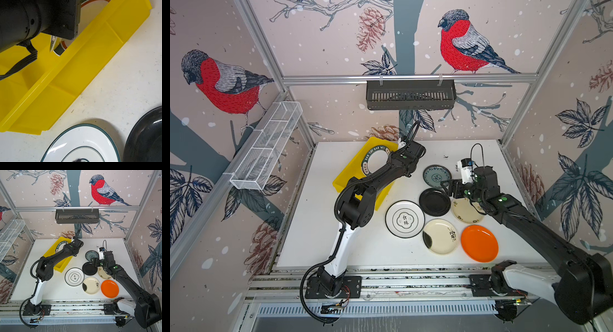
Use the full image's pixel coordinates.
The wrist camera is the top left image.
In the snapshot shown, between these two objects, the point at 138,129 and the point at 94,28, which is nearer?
the point at 138,129

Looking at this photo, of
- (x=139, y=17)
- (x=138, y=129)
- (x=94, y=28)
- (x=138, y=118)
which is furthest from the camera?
(x=139, y=17)

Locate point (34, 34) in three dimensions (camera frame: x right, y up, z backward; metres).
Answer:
(-0.045, 0.047, -0.215)

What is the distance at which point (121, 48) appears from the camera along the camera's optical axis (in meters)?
0.386

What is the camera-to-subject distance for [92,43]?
1.122 ft

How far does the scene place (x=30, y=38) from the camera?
212 millimetres

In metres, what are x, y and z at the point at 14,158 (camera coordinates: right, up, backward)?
(-0.130, -0.154, -0.464)

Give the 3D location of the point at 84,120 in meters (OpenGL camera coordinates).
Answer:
(0.011, -0.073, -0.377)

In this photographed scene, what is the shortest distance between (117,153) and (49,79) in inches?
6.54

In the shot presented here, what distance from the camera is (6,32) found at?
17.9 cm

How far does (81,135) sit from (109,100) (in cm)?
7.7

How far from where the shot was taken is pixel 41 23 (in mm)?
219

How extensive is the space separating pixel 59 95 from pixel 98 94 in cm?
7.5

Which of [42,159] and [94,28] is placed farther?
[42,159]

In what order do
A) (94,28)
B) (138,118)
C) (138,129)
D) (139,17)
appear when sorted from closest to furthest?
(138,129) < (138,118) < (94,28) < (139,17)

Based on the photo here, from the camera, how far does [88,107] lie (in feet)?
1.253

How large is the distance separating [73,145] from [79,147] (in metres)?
0.015

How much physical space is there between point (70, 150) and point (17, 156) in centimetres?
15.2

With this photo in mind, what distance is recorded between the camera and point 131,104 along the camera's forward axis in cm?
31.9

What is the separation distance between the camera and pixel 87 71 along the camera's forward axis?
38.1cm

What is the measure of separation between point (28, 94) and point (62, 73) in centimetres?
6.3

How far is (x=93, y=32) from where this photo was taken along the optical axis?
32.2cm
